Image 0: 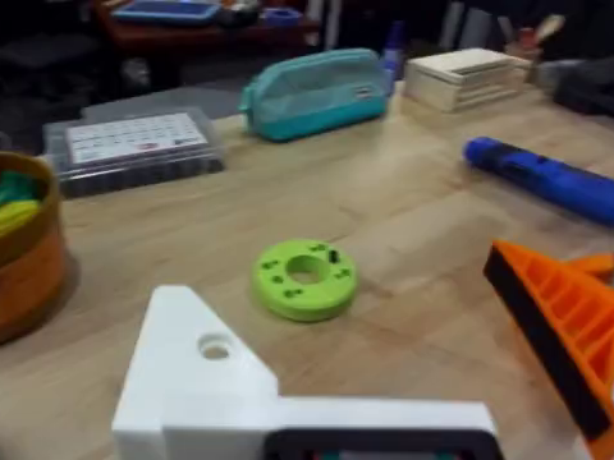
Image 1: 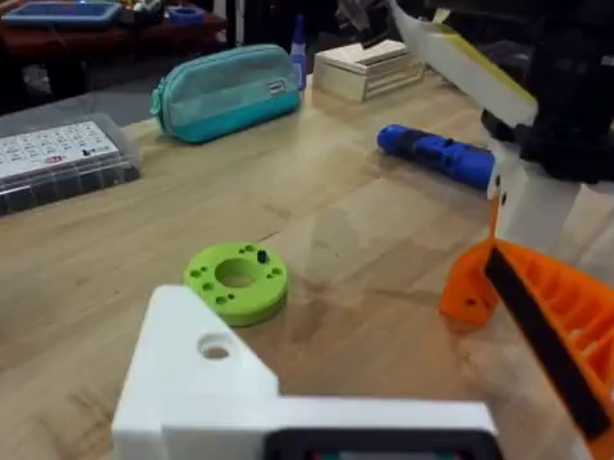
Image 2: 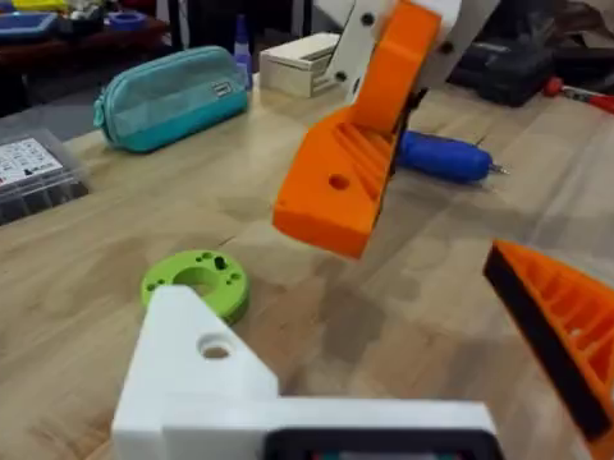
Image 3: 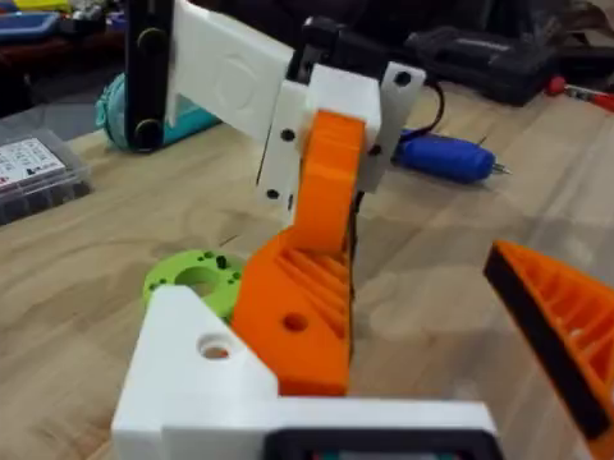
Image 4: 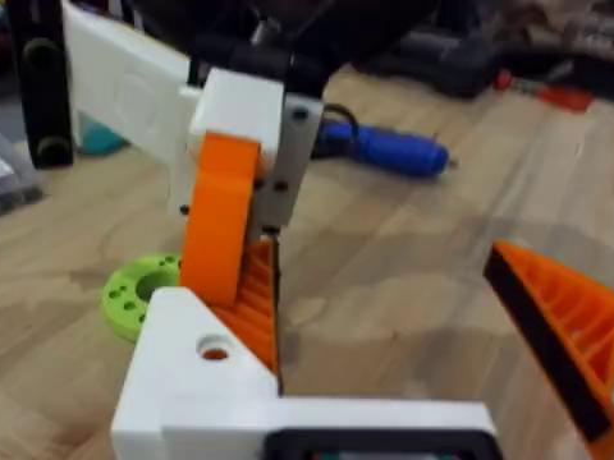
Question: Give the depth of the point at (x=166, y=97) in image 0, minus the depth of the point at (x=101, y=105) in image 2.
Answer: 97.9 cm

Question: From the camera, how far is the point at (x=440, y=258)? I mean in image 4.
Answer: 46.3 cm

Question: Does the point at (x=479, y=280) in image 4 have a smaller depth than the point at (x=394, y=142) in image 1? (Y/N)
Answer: Y

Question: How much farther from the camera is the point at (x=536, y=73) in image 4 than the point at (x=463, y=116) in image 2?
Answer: 24.2 cm

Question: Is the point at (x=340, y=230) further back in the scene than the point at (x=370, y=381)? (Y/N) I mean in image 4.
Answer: Y

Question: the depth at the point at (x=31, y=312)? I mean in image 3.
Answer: 37.0 cm

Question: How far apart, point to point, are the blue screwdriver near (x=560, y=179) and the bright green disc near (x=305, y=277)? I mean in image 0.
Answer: 32.6 cm

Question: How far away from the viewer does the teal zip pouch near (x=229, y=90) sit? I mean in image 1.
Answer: 63.8 cm

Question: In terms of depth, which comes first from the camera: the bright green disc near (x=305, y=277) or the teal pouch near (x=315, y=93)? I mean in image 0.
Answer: the bright green disc

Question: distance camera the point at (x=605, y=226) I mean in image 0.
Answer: 53.6 cm

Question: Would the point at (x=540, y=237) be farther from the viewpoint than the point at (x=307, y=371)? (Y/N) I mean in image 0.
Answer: Y

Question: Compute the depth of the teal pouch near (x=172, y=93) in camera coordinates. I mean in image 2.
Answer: 61.8 cm

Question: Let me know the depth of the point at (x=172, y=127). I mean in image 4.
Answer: 23.8 cm

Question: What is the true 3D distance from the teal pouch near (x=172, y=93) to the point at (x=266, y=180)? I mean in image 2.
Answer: 19.1 cm

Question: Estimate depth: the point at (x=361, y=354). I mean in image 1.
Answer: 36.2 cm

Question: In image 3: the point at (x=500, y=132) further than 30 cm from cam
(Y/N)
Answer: Y

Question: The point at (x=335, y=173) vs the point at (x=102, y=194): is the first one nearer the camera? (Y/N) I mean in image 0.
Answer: N

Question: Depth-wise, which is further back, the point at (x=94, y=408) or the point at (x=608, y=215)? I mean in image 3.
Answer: the point at (x=608, y=215)

